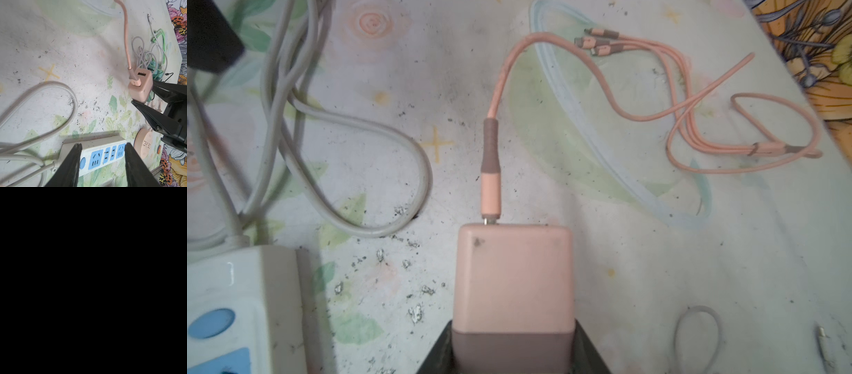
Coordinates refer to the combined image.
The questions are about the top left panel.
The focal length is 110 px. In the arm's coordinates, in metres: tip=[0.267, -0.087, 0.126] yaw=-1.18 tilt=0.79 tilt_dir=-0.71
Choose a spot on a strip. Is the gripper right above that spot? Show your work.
Strip: pixel (103, 155)
Going straight down, the gripper lands at: (55, 114)
Error right in the image ≈ 0.088 m
Error up in the image ≈ -0.106 m
Image right, in the arm's axes = (cos(yaw), sin(yaw)) = (cos(-1.18), sin(-1.18)) = (0.381, -0.925)
Image up, in the arm's axes = (-sin(yaw), cos(yaw)) = (0.925, 0.381)
Move = error right · image right + error up · image up = 0.088 · (0.381, -0.925) + (-0.106) · (0.925, 0.381) = (-0.065, -0.122) m
New position = tip + move = (0.267, -0.087) + (-0.065, -0.122) = (0.202, -0.209) m
Length of the move = √((-0.065)² + (-0.122)²) = 0.138 m
Lined up (within 0.02 m)? 0.138 ≥ 0.02, so no
